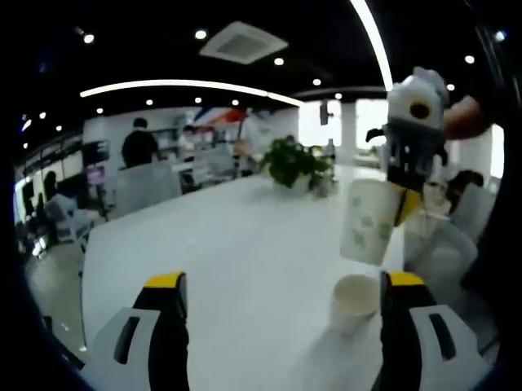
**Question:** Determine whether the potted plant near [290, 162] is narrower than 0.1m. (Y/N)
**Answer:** N

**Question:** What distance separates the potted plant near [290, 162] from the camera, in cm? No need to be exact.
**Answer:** 81cm

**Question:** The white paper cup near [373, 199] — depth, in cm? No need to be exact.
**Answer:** 15cm

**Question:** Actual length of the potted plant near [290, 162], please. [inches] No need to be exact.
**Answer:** 14in

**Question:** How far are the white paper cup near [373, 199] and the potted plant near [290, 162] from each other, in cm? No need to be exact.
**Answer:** 68cm

